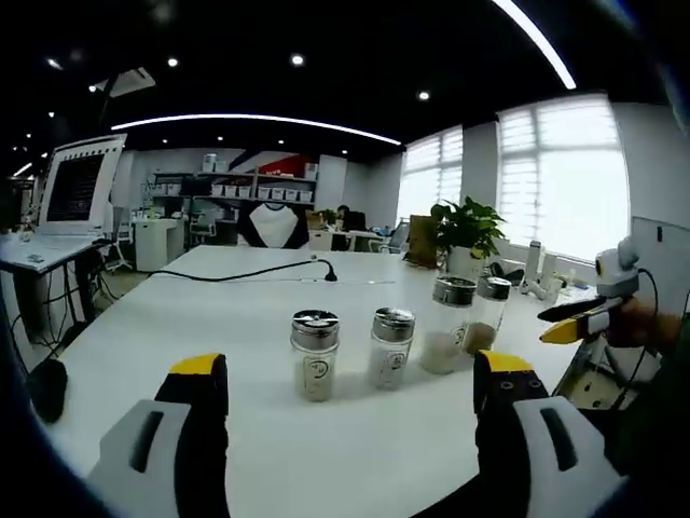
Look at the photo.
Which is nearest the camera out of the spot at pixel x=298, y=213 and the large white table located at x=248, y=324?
the large white table located at x=248, y=324
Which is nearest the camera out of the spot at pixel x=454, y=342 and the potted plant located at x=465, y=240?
the spot at pixel x=454, y=342
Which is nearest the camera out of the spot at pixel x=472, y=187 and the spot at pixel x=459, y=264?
the spot at pixel x=459, y=264
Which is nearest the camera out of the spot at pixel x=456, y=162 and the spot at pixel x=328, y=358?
the spot at pixel x=328, y=358
